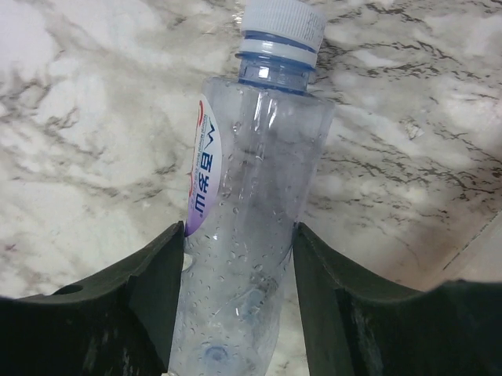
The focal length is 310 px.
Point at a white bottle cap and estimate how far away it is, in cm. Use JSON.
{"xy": [292, 19], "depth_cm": 10.6}
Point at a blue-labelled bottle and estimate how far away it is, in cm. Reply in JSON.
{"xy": [262, 127], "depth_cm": 10.9}
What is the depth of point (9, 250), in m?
0.260
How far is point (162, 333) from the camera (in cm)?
10.3
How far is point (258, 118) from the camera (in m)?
0.108
